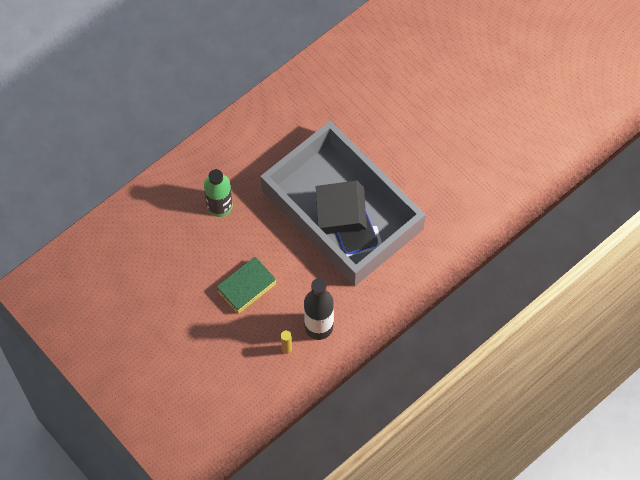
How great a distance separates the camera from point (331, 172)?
365.3 cm

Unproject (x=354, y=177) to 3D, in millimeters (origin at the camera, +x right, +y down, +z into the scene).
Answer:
(75, -136, 3648)

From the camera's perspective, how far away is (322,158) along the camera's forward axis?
144.35 inches

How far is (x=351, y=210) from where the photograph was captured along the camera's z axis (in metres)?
3.525

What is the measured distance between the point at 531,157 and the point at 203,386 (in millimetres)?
878

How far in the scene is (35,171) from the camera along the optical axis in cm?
463.6

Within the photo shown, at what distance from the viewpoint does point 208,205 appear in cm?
358.4

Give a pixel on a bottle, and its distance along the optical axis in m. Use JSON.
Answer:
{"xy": [318, 311], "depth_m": 3.365}

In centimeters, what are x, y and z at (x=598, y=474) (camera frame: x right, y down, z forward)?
(71.2, 60.0, 429.3)

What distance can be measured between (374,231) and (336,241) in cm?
8.4

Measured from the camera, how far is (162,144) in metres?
4.669

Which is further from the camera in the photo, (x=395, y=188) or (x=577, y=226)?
(x=577, y=226)

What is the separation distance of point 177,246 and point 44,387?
1.372ft

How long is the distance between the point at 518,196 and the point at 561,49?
38.2cm

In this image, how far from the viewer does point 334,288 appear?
354.8 cm

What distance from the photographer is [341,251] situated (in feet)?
11.484

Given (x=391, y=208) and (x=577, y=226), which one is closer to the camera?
(x=391, y=208)

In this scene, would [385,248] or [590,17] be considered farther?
[590,17]
